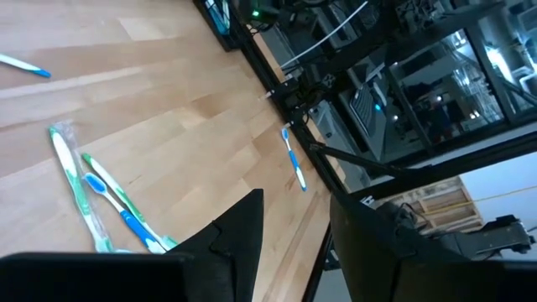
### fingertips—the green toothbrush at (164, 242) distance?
13.6 in.

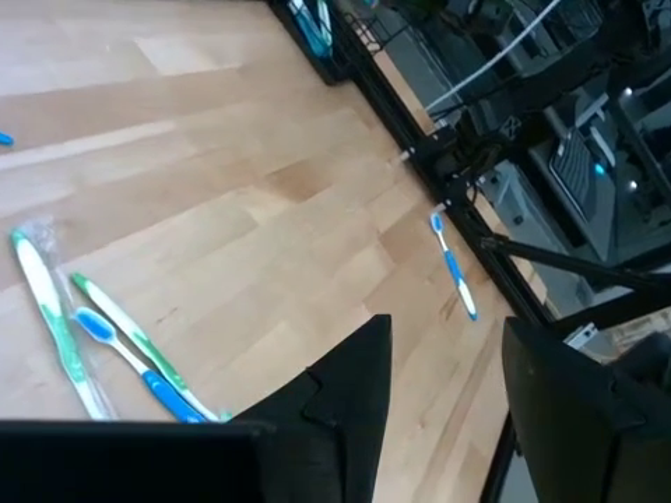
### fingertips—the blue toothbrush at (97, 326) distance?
12.8 in.

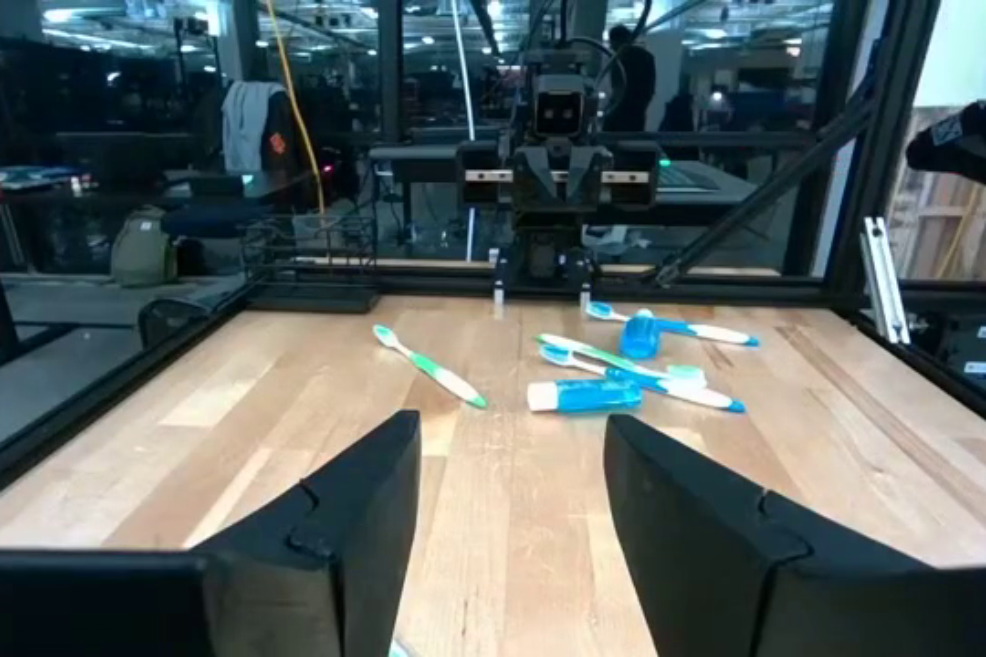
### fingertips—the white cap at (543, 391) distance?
15.6 in.

